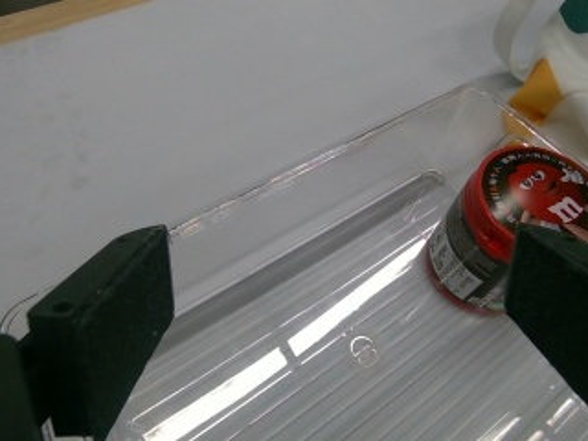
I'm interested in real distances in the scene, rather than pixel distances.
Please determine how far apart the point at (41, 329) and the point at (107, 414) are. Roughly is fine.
2cm
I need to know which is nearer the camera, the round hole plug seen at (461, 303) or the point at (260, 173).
Not in this picture
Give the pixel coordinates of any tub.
(530, 193)
